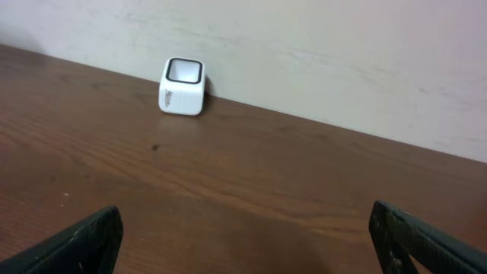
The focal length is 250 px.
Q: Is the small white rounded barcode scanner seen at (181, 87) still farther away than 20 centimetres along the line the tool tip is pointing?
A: Yes
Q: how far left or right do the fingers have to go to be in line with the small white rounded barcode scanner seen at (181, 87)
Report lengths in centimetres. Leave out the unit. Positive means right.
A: -12.1
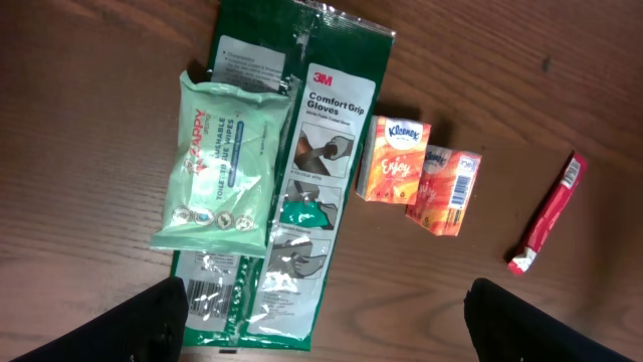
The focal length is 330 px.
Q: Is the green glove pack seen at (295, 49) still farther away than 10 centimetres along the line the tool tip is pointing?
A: Yes
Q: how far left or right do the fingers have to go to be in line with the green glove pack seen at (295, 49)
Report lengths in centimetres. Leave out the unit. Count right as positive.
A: -2.2
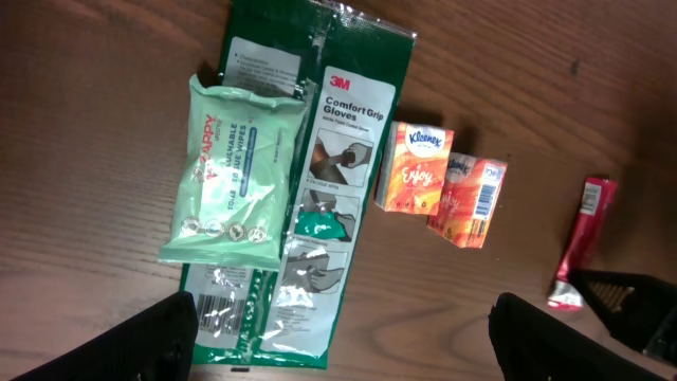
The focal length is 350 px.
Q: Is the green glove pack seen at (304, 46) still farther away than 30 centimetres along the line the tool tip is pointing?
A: No
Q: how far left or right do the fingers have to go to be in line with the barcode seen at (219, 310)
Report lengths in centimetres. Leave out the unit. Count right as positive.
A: -9.7
